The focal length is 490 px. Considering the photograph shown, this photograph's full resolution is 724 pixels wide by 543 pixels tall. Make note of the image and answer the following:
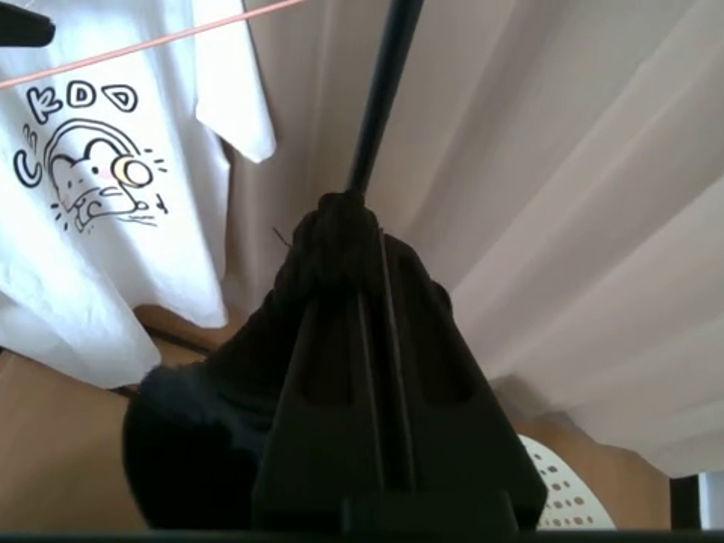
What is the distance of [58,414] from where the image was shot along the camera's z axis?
1.109 meters

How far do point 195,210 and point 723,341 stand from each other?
0.835 m

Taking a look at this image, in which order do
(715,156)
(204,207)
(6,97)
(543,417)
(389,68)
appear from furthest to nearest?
(543,417), (204,207), (715,156), (6,97), (389,68)

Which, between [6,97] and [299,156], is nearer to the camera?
[6,97]

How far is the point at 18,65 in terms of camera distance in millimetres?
404

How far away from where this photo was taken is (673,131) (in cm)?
54.9

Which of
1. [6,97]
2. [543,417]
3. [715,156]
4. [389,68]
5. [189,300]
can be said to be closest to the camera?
[389,68]

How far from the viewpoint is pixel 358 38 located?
614mm

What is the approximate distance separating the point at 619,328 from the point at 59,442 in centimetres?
119.6

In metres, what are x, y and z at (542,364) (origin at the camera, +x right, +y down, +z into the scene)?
(0.383, 0.198, 1.075)

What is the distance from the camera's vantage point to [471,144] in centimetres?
66.7

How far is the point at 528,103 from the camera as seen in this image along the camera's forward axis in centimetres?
56.3

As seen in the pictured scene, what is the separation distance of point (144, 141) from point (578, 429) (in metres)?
1.272

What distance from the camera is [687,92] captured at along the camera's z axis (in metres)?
0.510

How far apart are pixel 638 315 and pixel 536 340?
0.565ft

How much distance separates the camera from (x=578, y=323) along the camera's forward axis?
86.5cm

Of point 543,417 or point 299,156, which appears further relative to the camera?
point 543,417

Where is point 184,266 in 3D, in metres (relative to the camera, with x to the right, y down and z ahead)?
(-0.281, -0.008, 0.762)

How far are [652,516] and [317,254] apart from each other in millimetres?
1510

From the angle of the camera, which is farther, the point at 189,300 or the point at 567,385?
the point at 567,385

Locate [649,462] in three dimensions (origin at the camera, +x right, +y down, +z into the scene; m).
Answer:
(0.758, 0.506, 1.342)

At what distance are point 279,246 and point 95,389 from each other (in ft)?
2.008

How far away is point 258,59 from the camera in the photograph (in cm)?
58.8
